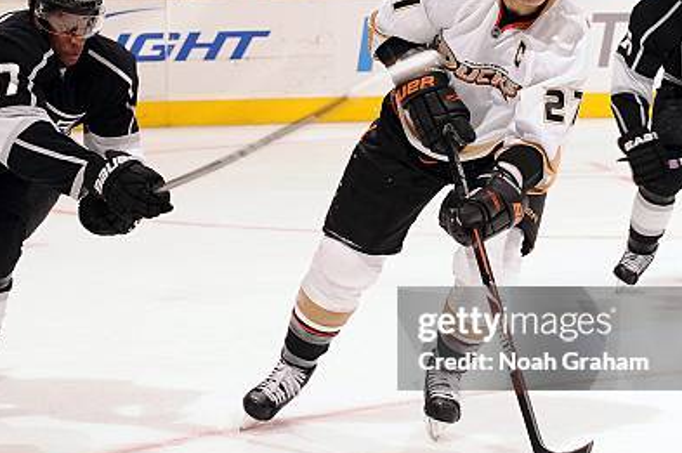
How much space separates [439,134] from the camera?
536cm

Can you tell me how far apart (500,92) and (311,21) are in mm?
9978

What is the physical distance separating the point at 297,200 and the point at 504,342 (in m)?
6.01

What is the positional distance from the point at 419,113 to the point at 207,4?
10.0 metres

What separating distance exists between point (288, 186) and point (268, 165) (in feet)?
3.62

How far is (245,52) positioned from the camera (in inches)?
610

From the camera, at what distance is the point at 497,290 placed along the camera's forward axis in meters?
5.38

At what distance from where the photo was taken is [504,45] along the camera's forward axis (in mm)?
5541

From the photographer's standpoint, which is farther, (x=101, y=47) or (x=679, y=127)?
(x=679, y=127)

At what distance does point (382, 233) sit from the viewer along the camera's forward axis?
5.72m

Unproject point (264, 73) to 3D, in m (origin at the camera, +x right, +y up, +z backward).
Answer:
(-0.40, 0.80, -15.56)

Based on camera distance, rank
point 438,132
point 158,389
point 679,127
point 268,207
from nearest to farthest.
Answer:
1. point 438,132
2. point 158,389
3. point 679,127
4. point 268,207

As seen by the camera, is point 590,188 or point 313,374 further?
point 590,188

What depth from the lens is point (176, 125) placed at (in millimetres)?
15442

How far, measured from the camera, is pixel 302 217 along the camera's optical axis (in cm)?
1056

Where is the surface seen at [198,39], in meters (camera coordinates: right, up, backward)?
(-0.74, 0.97, -15.36)

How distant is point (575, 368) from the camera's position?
6690 millimetres

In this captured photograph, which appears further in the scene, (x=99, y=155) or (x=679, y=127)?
(x=679, y=127)

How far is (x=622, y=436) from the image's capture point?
18.8 ft

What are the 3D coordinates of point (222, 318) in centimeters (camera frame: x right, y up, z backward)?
(-31, -24, -772)

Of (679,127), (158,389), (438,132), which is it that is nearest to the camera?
(438,132)

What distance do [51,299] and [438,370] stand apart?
243cm

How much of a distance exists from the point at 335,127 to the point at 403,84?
10015 mm
